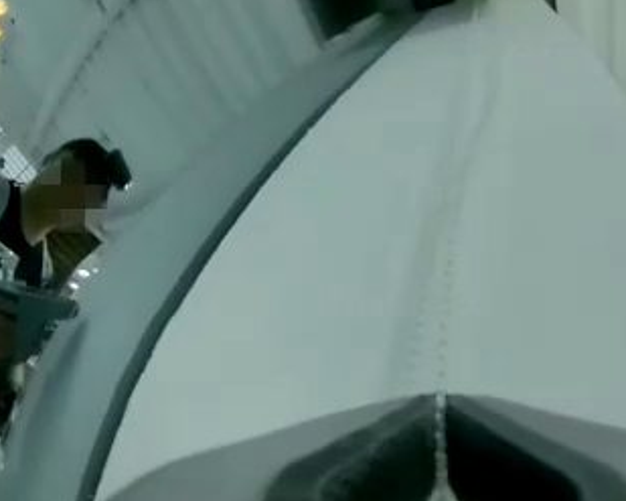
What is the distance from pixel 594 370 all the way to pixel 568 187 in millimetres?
103

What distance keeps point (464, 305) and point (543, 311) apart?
37 millimetres

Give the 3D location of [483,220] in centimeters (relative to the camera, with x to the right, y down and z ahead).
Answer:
(9.1, -1.7, 14.6)

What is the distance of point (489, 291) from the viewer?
0.123 meters

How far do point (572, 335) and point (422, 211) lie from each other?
11.0 centimetres

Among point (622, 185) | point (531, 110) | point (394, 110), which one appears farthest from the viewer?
point (394, 110)

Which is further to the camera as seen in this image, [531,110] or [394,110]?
[394,110]

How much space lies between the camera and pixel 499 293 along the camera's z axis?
0.120 m

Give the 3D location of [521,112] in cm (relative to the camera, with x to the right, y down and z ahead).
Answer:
(15.9, -11.5, 19.1)

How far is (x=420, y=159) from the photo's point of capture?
8.33 inches

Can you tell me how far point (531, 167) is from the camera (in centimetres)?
15.0

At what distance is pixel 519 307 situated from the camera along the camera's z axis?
0.365ft

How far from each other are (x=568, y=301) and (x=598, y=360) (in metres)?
0.030

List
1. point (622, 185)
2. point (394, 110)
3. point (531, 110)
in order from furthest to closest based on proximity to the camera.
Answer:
point (394, 110)
point (531, 110)
point (622, 185)

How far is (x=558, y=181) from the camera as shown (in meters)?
0.133

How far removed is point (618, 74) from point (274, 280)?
166.9 centimetres

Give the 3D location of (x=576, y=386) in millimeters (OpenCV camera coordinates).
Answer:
(98, 57, 83)

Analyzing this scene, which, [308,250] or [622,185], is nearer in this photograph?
[622,185]

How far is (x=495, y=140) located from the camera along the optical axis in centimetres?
18.4

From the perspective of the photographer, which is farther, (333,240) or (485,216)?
(333,240)

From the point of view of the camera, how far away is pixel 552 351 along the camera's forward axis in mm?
94

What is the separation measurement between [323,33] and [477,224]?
0.753 meters

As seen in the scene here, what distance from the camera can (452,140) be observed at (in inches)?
8.14
